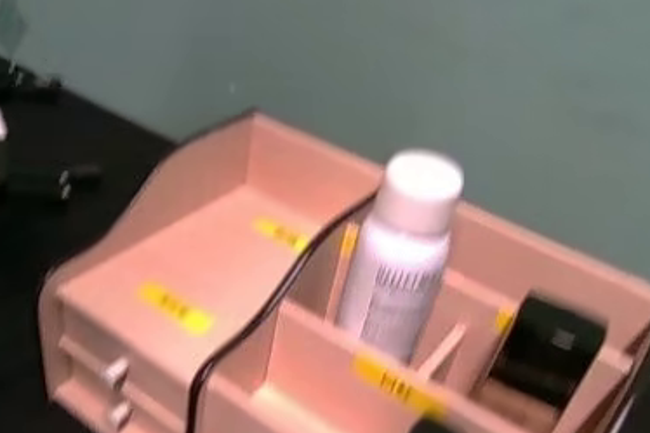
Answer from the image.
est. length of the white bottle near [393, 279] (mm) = 96
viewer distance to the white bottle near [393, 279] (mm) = 315
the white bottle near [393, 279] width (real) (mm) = 40
